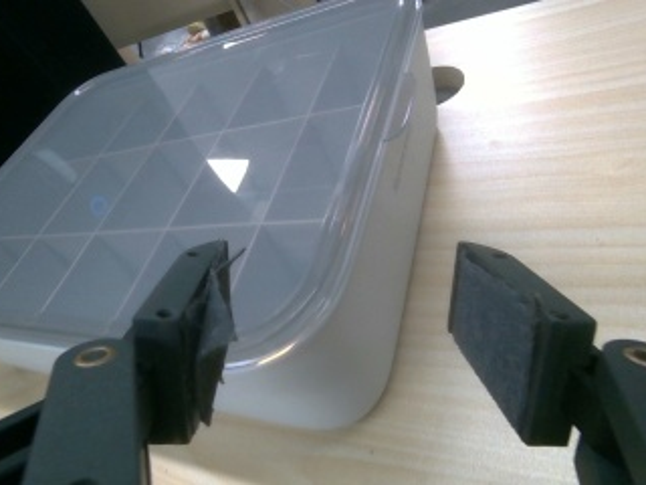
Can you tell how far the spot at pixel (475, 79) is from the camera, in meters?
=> Depth: 0.310 m.
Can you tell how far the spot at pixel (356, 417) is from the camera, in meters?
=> Depth: 0.184 m.
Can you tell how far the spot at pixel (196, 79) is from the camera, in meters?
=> Depth: 0.316 m.
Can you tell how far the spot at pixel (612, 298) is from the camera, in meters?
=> Depth: 0.190 m.
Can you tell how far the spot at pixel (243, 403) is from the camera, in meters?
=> Depth: 0.178 m.
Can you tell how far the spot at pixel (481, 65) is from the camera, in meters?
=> Depth: 0.317 m.
